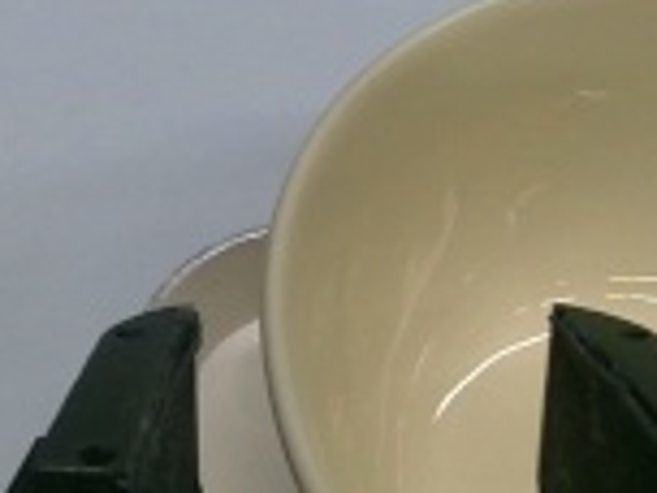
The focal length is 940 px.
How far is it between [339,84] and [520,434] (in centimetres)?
10.1

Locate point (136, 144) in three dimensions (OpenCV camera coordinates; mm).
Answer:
(-43, -22, 211)

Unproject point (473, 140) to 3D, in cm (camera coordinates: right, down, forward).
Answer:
(2.1, -1.6, 14.4)

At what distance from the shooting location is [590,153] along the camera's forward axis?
0.156m

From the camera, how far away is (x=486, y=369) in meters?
0.158

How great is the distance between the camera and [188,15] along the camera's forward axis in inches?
9.41

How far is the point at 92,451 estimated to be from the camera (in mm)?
76

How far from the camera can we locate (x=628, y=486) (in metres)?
0.081

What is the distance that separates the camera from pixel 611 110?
0.152 metres

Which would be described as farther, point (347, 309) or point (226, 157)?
point (226, 157)

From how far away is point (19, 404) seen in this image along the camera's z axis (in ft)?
0.555

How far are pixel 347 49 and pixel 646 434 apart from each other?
0.168 m

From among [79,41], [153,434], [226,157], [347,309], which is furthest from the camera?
[79,41]

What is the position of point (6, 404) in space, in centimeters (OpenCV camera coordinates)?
(-6.0, 2.9, 16.9)

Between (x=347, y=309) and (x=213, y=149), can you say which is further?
(x=213, y=149)

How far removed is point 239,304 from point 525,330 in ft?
0.172

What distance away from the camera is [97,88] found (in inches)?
8.73

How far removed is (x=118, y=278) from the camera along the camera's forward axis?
0.188 meters

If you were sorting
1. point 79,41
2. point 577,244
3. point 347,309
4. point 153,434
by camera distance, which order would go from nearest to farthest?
point 153,434, point 347,309, point 577,244, point 79,41

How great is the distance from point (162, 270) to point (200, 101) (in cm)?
4.9

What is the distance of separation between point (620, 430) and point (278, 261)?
4.1 centimetres

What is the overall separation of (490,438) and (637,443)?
0.080m
